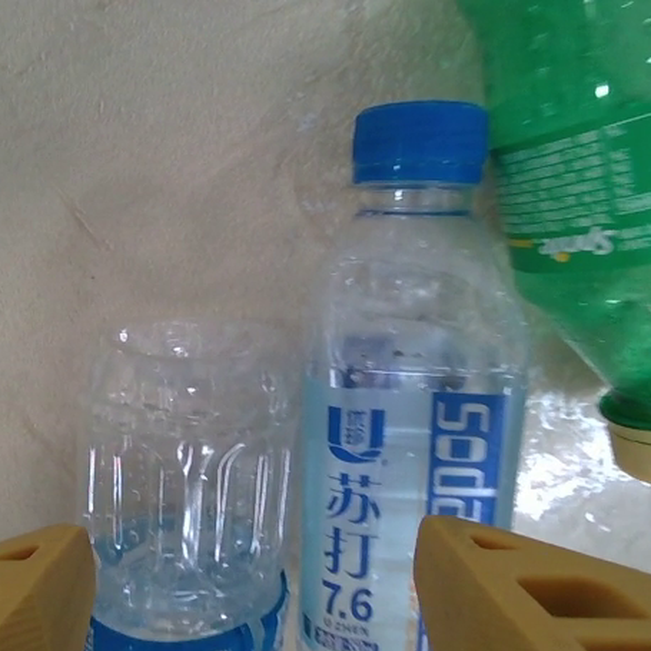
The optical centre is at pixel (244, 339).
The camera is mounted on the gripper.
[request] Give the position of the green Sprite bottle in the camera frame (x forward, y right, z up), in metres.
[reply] 0.110, 0.070, 0.051
